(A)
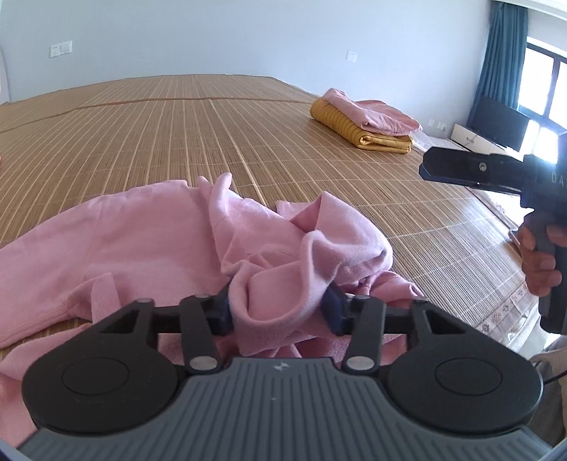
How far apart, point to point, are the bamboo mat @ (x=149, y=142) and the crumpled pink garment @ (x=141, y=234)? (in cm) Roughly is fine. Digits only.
27
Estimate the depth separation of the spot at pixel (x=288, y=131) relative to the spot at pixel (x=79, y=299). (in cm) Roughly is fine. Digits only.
41
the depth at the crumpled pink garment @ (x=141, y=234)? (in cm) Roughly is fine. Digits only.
22
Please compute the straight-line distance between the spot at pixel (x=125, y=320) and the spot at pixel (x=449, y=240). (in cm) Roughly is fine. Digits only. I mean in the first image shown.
38
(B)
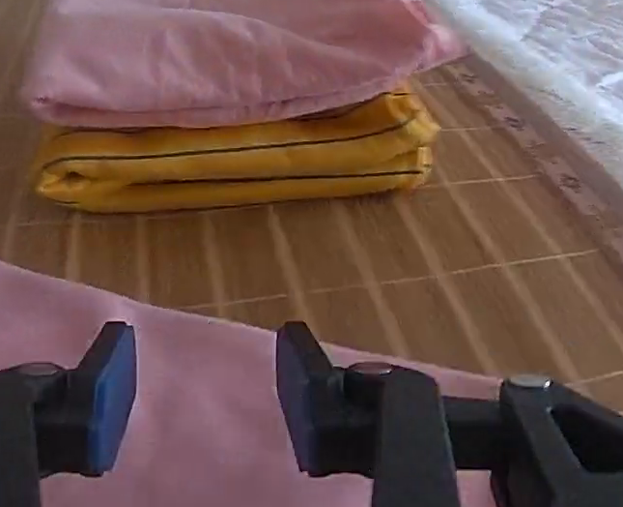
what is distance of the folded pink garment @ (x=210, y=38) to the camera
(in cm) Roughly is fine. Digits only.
28
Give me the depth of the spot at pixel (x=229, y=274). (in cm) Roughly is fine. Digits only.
28
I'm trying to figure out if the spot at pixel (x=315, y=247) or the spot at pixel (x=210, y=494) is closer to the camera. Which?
spot at pixel (x=210, y=494)
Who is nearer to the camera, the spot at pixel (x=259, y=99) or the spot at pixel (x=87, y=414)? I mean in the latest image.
spot at pixel (x=87, y=414)
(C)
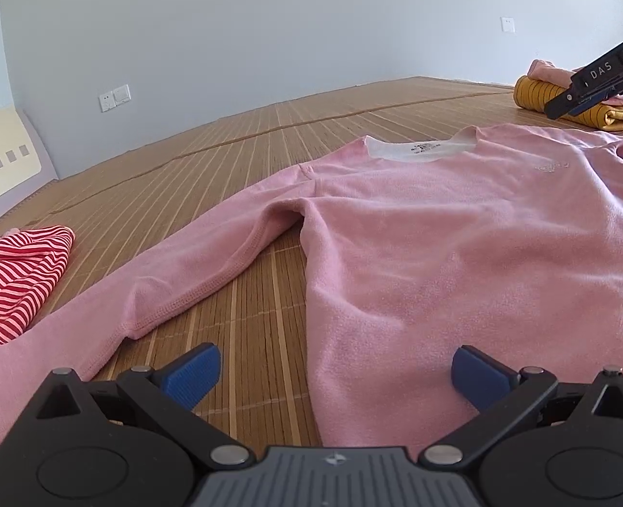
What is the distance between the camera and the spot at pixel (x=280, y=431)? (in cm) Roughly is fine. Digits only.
14
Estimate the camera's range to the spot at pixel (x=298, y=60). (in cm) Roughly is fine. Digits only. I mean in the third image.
156
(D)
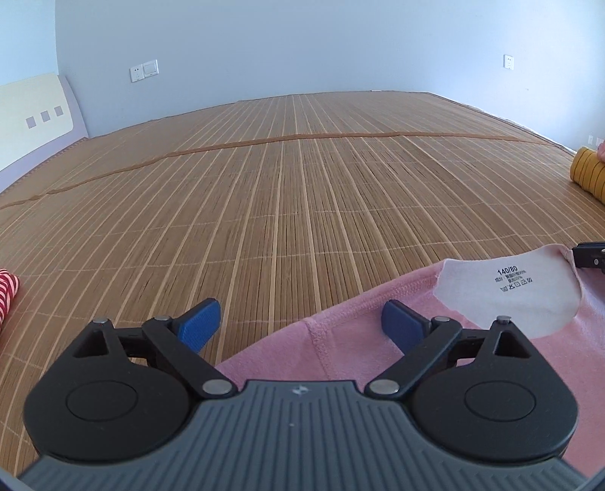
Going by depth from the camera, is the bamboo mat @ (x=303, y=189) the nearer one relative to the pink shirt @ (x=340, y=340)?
No.
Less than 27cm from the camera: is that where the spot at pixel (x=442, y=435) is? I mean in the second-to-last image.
Yes.
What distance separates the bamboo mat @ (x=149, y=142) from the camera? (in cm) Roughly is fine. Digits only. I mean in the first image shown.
41
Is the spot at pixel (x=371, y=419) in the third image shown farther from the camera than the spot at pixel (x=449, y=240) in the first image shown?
No.
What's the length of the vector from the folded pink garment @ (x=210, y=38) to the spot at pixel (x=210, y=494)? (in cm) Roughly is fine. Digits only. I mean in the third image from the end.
18
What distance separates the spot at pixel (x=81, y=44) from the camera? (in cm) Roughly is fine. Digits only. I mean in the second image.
27
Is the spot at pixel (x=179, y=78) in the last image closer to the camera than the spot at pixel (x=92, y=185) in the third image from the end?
No.
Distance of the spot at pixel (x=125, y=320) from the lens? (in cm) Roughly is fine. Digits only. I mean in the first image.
8
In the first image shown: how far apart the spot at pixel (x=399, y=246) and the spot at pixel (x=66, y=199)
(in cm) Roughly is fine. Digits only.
42
